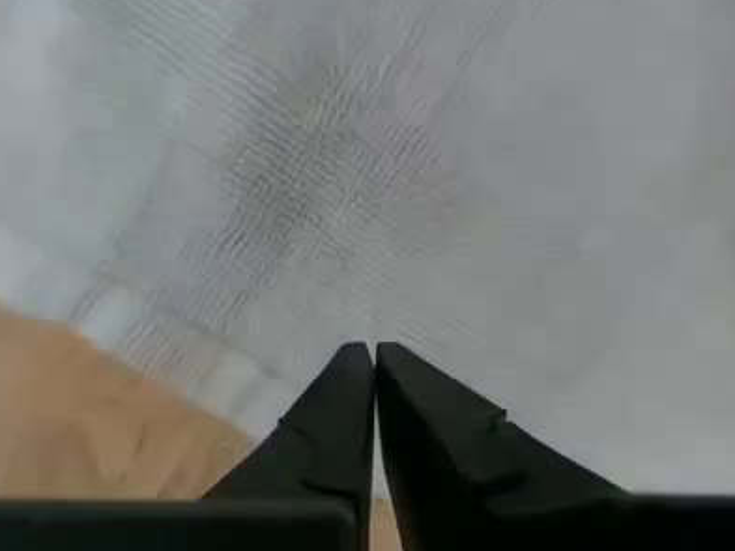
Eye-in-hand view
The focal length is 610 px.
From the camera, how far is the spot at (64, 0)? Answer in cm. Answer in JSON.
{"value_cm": 10.2}
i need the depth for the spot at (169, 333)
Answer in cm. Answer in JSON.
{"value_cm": 12.4}
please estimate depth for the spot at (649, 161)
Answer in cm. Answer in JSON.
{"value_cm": 13.8}
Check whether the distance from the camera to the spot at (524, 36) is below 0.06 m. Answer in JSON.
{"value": false}
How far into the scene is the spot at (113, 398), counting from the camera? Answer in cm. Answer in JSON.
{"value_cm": 12.6}
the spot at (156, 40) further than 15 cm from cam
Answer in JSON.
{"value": false}
